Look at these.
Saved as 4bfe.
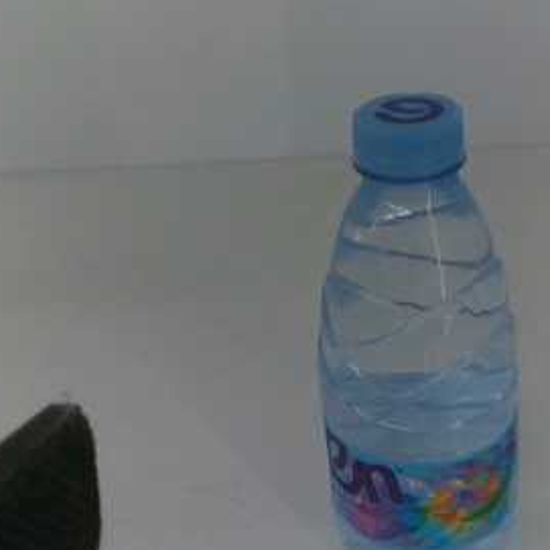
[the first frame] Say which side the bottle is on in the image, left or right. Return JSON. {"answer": "right"}
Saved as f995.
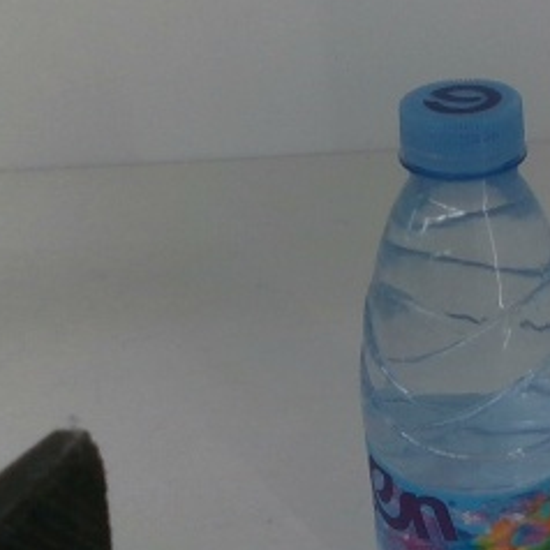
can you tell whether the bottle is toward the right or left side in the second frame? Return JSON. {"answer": "right"}
